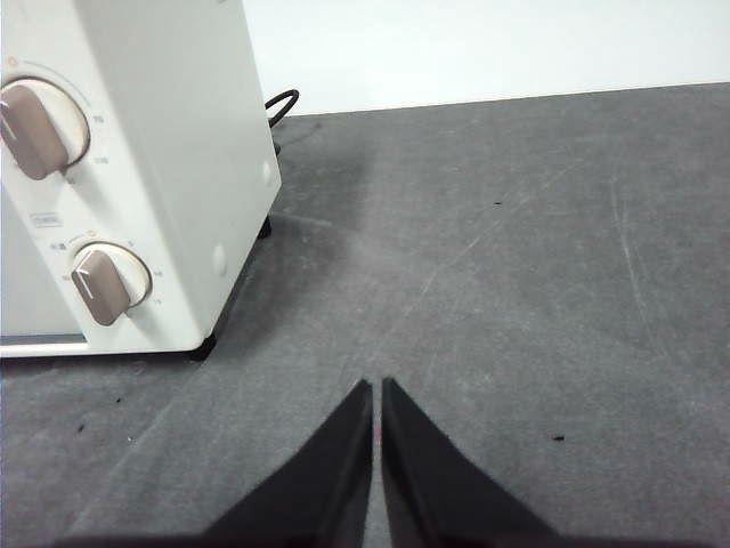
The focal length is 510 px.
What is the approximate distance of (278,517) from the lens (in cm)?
6.9

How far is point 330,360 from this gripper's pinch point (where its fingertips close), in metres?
0.181

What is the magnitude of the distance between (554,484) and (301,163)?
0.425 m

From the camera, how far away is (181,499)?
9.25 inches

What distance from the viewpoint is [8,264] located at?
0.253 meters

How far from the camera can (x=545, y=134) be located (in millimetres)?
560

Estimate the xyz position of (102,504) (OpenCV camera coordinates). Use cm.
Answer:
(-12.5, 10.6, 23.6)

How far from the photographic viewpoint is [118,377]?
1.001 ft

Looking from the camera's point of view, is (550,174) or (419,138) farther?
(419,138)

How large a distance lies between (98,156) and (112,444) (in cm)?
14.6

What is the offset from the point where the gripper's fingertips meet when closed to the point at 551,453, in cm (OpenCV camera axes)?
(8.0, 5.3, 11.2)

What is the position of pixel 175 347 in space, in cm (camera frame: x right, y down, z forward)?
(-10.6, 4.0, 27.6)

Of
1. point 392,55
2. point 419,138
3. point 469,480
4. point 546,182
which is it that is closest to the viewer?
point 469,480

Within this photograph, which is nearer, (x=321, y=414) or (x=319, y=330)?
(x=321, y=414)

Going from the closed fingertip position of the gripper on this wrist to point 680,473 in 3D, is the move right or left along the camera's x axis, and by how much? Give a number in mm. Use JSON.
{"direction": "right", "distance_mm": 130}

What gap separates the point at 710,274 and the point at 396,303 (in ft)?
0.662

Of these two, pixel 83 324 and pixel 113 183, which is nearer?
pixel 113 183

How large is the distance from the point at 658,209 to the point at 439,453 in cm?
39.3

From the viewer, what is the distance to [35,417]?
0.285m

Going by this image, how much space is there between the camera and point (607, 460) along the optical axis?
23.0 cm

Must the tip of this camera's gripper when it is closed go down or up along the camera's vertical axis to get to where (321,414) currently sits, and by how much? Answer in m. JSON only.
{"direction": "down", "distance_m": 0.044}

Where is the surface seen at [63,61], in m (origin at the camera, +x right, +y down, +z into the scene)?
(-0.116, -0.079, 0.193)

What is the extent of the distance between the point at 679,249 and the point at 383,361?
0.739 ft

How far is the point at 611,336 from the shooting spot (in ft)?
0.965

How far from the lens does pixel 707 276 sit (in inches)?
12.98

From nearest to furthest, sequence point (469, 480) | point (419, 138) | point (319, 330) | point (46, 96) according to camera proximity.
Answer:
point (469, 480) → point (46, 96) → point (319, 330) → point (419, 138)

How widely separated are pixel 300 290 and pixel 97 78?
19.4 centimetres
